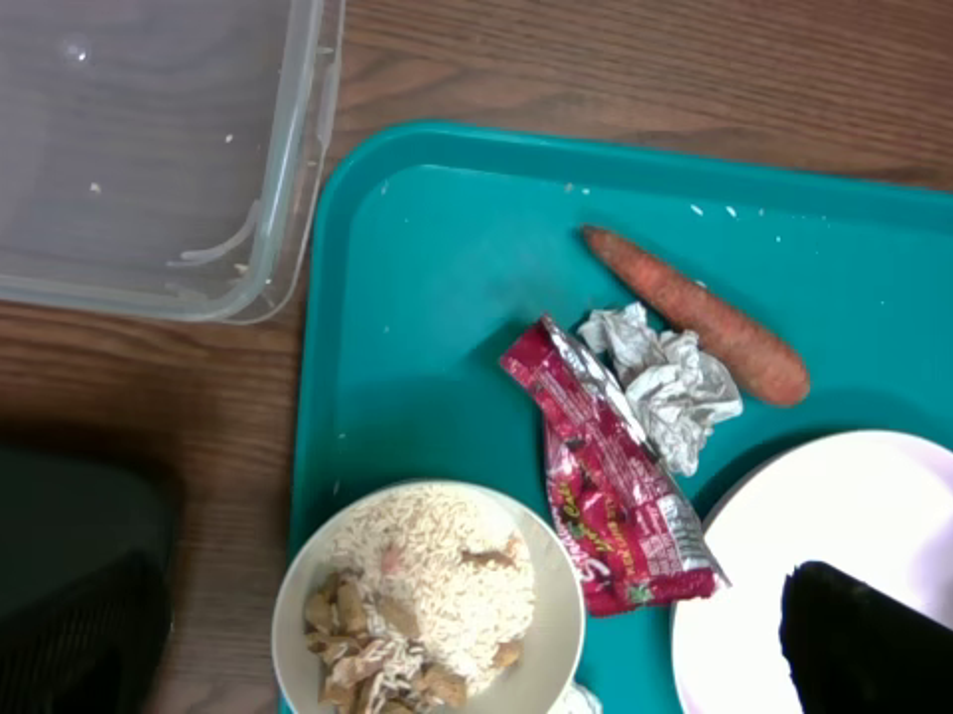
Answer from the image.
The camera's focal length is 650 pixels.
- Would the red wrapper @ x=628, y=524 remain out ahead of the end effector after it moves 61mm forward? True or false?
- true
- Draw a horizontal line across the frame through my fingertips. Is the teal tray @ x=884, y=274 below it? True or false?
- False.
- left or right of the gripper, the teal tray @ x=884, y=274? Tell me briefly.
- Looks like right.
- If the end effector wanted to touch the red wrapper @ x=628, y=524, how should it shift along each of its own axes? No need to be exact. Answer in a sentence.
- You'd move 63mm to the right, 107mm down and 140mm forward.
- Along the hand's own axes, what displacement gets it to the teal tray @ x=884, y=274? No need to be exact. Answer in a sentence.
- The fingertips will meet the teal tray @ x=884, y=274 after a gripper-frame move of 201mm to the right, 29mm down and 233mm forward.
